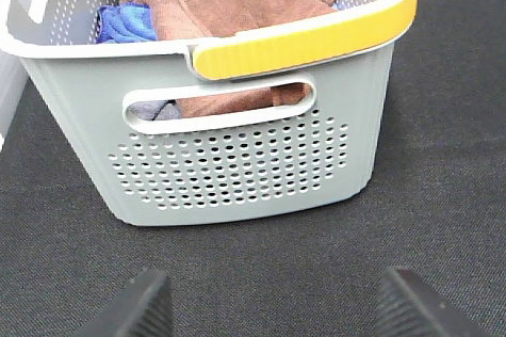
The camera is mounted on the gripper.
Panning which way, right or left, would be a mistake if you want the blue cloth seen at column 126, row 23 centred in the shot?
right

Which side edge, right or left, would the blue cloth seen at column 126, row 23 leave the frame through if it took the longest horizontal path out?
right

